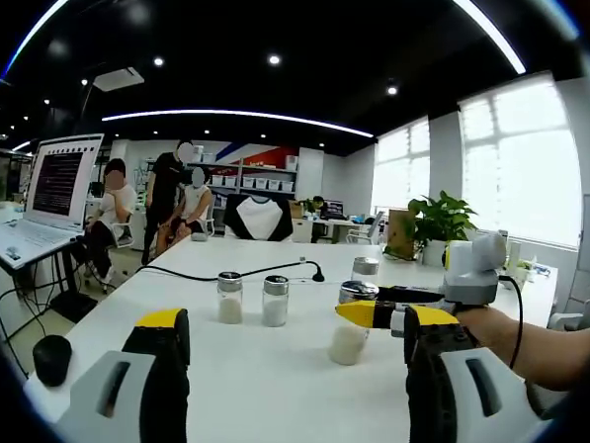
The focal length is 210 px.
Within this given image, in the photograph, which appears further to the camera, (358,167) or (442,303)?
(358,167)

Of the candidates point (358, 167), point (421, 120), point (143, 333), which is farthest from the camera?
point (358, 167)

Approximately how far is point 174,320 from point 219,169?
5352mm

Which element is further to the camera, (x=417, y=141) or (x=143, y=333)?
(x=417, y=141)

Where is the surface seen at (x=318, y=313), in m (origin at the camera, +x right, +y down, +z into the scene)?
(0.049, 0.194, 0.404)

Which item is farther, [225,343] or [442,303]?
[225,343]

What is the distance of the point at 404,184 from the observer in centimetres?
323.8

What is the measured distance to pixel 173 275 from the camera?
1.607 ft

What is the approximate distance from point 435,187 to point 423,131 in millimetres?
1023

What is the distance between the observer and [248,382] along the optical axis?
0.648 feet

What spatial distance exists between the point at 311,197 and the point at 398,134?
2.63 m

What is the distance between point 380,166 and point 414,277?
385.3cm

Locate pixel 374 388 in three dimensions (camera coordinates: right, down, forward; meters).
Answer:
(0.101, 0.217, 0.190)

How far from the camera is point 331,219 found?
3.37m

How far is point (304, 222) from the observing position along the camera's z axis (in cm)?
294.9

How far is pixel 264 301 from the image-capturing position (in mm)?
344

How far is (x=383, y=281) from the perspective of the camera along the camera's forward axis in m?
0.62

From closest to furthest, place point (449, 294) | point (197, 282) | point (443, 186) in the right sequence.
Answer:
1. point (449, 294)
2. point (197, 282)
3. point (443, 186)

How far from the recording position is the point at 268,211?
1.39 metres

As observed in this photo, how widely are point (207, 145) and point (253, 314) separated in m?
5.51

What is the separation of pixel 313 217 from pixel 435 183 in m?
1.92

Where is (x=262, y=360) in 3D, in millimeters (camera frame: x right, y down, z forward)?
(-47, 199, 247)

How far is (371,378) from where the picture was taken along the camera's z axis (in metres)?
0.21
